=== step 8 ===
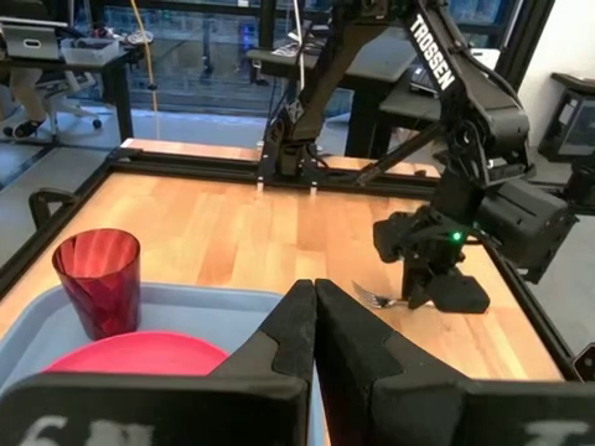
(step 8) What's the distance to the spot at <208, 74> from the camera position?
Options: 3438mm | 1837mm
3438mm
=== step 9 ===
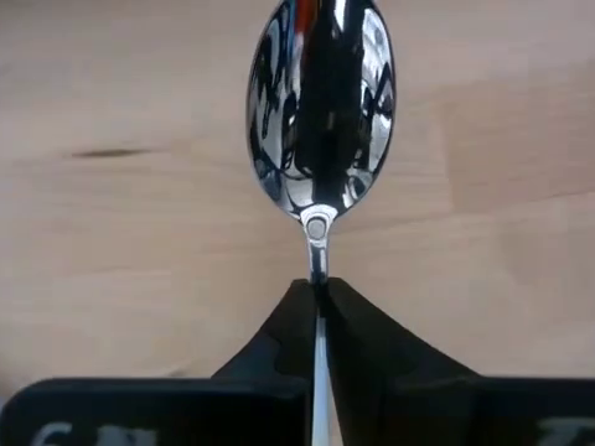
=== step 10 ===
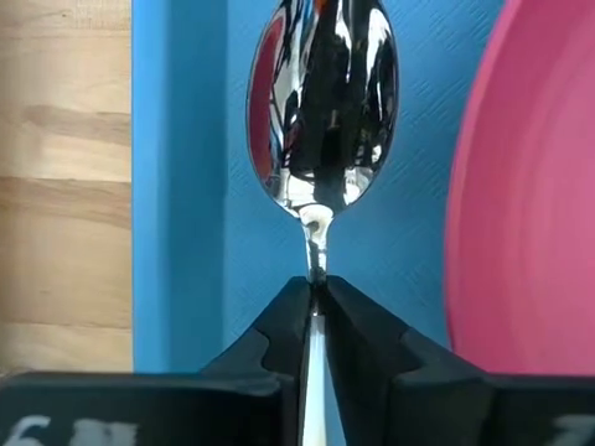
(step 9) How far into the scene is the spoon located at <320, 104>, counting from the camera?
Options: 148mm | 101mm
101mm
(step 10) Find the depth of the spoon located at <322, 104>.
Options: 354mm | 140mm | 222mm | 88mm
88mm
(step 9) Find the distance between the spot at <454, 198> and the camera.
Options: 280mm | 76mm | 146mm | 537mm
146mm
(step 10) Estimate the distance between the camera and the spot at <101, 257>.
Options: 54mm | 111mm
111mm
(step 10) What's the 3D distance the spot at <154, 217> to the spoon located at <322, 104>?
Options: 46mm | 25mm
46mm
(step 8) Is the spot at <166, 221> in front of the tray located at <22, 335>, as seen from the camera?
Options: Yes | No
No
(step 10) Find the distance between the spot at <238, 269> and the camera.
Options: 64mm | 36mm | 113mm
113mm
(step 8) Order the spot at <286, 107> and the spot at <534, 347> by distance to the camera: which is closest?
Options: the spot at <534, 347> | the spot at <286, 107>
the spot at <534, 347>
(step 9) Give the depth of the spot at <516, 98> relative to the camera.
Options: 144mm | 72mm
144mm
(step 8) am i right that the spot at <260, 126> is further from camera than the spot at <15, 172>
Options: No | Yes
Yes
